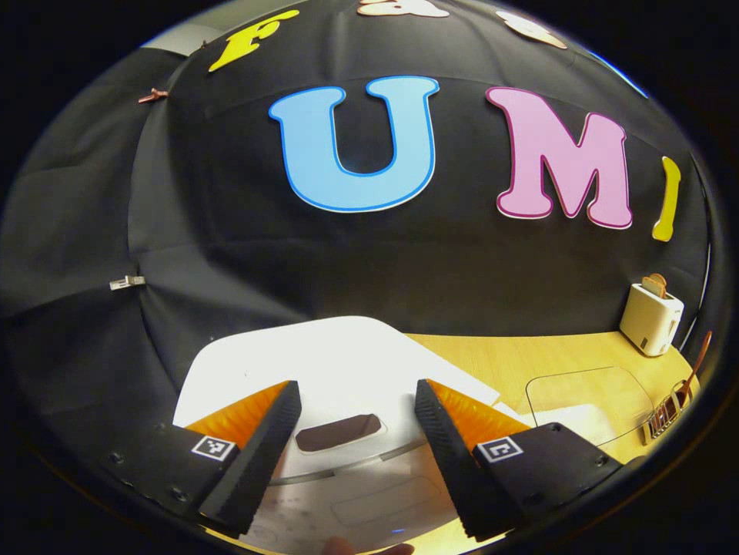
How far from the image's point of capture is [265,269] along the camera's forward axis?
56.3 cm

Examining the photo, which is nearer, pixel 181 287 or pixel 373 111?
pixel 373 111

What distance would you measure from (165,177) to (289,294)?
0.560 meters

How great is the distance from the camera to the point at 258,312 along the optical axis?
2.069ft

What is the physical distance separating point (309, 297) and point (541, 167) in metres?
0.593

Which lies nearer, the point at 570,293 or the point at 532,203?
the point at 532,203

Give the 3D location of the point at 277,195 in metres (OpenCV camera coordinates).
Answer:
(-0.191, -0.196, 0.464)

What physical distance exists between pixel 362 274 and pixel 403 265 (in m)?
0.091

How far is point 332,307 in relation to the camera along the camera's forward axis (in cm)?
58.0

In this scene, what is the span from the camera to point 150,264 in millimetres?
478

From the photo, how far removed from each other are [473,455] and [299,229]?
505 mm

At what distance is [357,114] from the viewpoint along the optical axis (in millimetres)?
361

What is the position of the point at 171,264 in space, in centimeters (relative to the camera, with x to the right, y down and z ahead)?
(-54.6, -4.6, 52.0)

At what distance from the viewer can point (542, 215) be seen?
0.371 metres

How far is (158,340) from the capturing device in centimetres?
47.8

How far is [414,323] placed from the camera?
55.7 cm
